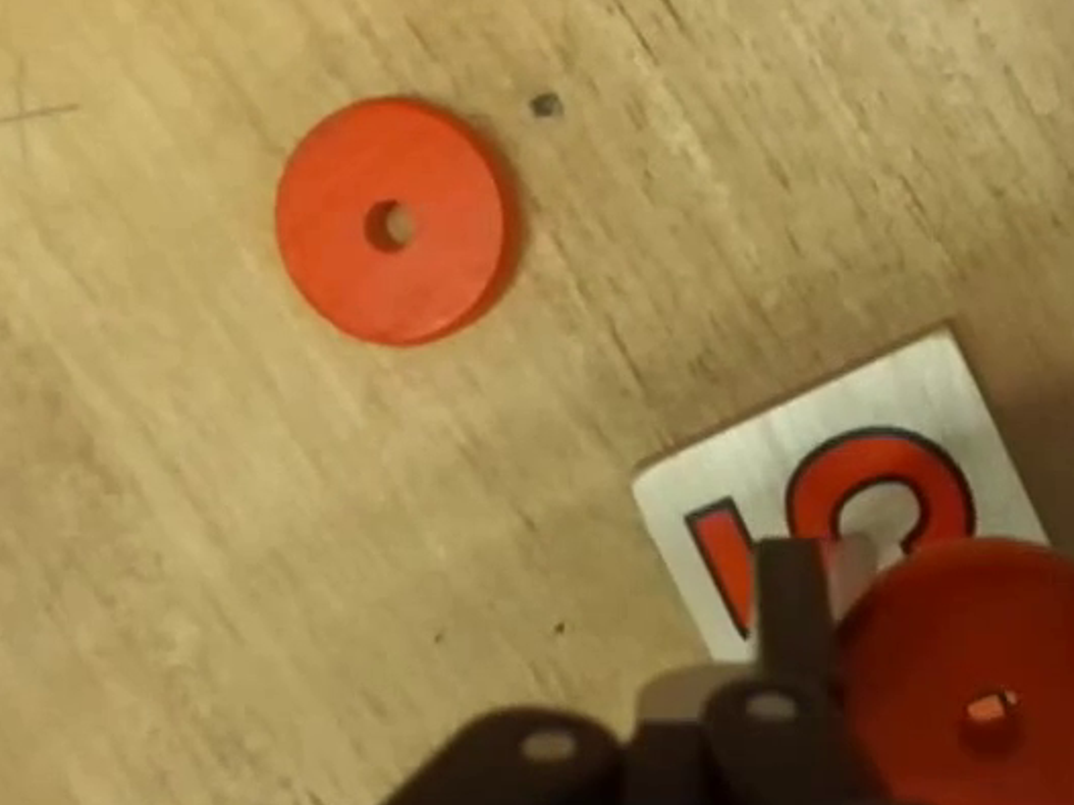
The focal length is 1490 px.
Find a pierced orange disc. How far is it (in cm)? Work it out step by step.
Location: (392, 182)
Opposite edges: (393, 98), (393, 343)
Span in pixels = 343 − 98 = 245 px
Actual span ≈ 3.6 cm
Depth = focal length × actual span / span in pixels = 1490 × 3.6 / 245 = 21.9 cm
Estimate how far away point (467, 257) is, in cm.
22.3
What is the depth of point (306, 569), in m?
0.245
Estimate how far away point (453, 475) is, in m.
0.240
